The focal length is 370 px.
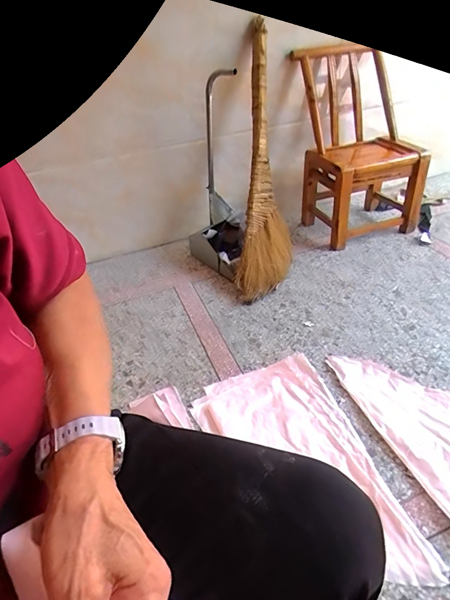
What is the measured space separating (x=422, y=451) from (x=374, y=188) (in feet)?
3.728

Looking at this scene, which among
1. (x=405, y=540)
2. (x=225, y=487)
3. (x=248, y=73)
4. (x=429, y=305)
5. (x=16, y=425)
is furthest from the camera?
(x=248, y=73)

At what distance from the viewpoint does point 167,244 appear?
1.534 metres

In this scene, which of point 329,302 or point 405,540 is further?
point 329,302

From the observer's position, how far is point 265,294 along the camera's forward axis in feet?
4.144

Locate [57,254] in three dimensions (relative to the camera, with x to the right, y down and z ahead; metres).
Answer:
(-0.144, -0.039, 0.322)

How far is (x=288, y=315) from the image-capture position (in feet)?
3.895

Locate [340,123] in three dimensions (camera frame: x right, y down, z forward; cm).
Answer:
(46.7, -71.2, 150.9)

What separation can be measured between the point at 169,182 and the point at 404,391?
1.072m

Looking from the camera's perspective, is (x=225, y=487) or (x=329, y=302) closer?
(x=225, y=487)

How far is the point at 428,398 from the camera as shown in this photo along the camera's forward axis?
0.898 metres

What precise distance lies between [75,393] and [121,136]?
129.7 centimetres

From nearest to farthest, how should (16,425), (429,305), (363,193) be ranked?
(16,425)
(429,305)
(363,193)

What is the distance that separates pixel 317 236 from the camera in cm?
153.1

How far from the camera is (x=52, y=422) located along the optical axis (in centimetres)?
28.8

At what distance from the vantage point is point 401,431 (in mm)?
833

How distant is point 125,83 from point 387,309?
45.05 inches

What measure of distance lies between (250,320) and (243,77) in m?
0.847

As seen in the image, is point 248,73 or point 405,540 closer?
point 405,540

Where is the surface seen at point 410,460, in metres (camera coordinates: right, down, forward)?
(0.390, 0.338, 0.786)

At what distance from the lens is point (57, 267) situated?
323mm

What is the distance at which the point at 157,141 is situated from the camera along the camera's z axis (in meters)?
1.367

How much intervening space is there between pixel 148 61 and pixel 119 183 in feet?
1.395
